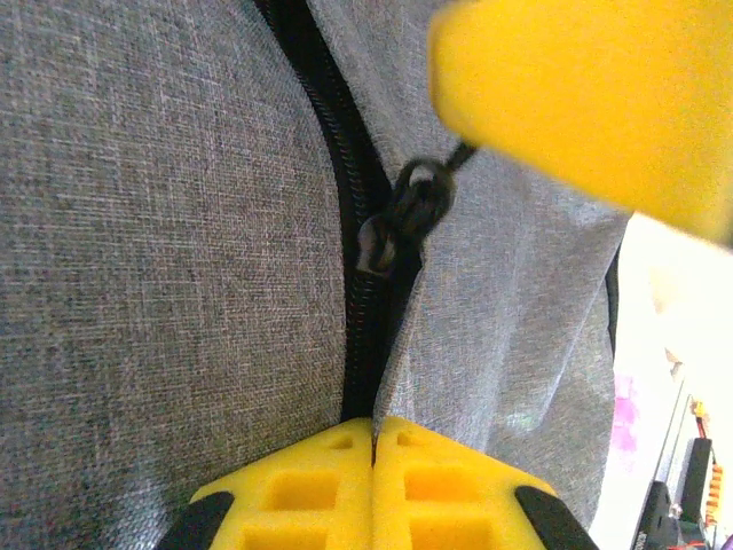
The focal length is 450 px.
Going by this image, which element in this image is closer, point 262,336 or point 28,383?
point 28,383

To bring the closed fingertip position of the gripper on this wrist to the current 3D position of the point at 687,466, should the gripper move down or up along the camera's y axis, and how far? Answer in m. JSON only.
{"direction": "down", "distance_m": 0.203}

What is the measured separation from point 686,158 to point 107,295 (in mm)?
75

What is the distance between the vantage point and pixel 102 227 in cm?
6.5

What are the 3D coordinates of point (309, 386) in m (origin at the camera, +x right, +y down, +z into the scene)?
(-0.011, 0.021, 0.085)

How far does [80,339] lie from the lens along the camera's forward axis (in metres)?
0.062

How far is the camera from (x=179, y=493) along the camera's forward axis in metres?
0.068

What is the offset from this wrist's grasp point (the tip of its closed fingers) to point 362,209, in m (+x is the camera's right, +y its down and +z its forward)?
(-0.003, -0.049, 0.006)

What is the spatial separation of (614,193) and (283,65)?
0.067m

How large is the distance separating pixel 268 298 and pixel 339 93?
0.161ft

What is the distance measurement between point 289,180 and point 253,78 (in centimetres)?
2.0

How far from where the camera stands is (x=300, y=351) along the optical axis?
84 millimetres

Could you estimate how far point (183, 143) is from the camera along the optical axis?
74 mm

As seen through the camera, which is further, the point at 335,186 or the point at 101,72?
the point at 335,186

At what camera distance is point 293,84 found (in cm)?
9.1

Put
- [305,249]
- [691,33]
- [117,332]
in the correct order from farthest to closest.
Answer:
[305,249], [117,332], [691,33]

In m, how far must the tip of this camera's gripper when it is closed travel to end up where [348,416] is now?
0.008

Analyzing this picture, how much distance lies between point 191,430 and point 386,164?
6.9cm

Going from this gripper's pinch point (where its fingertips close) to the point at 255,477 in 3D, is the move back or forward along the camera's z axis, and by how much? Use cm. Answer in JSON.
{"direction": "back", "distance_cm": 2.6}

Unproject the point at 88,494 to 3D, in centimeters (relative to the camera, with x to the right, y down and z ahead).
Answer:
(-3.8, 3.0, 6.0)

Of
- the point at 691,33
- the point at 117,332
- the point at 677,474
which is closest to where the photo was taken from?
the point at 691,33

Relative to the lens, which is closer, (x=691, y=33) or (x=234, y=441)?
(x=691, y=33)

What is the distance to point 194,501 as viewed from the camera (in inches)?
2.47

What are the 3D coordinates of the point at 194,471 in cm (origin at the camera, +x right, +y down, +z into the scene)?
(-2.7, 3.1, 7.0)

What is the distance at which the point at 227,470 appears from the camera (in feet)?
0.240

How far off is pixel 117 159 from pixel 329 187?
1.56 inches

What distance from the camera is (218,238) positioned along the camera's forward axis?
0.251 ft
